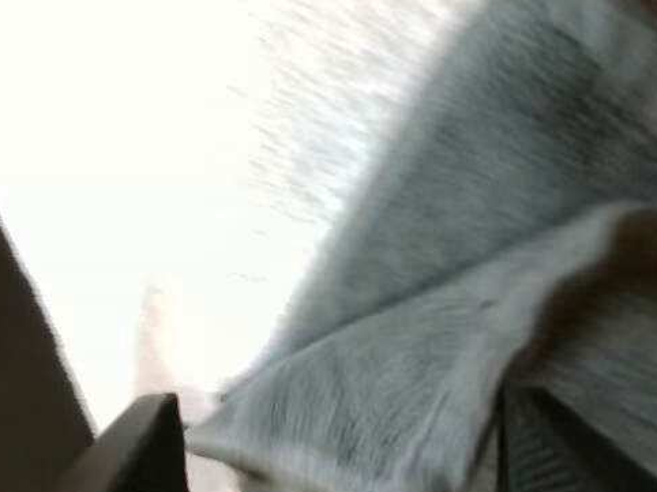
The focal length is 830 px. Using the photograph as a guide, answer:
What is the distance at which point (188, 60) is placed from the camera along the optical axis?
0.948 ft

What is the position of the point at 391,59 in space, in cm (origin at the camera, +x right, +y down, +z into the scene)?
(1.4, -4.3, 19.1)

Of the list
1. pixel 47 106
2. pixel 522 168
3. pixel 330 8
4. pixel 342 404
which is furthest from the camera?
pixel 47 106

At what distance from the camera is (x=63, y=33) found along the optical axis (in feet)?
1.330

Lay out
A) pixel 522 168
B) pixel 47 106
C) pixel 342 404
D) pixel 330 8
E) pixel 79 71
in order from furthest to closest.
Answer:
pixel 47 106 > pixel 79 71 > pixel 342 404 > pixel 330 8 > pixel 522 168

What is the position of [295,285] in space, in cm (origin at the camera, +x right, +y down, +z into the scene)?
(-1.1, 1.3, 27.3)

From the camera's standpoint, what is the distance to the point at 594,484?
0.297 ft

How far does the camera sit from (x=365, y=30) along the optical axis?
0.645 feet

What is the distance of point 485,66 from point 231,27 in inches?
4.34

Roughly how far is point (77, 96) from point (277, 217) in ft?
0.663

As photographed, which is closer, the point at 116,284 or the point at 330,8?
the point at 330,8

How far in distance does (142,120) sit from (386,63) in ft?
0.598

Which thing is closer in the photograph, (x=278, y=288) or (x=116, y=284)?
(x=278, y=288)

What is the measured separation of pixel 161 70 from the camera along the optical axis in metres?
0.314

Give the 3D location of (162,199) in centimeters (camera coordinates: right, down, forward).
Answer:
(-7.2, -2.0, 36.0)

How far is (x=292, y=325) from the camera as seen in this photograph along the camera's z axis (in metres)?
0.286

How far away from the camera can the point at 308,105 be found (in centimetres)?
22.9

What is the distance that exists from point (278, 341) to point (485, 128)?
0.145 m

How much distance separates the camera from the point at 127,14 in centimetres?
32.5

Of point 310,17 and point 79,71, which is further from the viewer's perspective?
point 79,71

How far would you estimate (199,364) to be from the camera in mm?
387

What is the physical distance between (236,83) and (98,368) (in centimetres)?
37.2

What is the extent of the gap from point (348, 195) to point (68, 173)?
30.7 cm
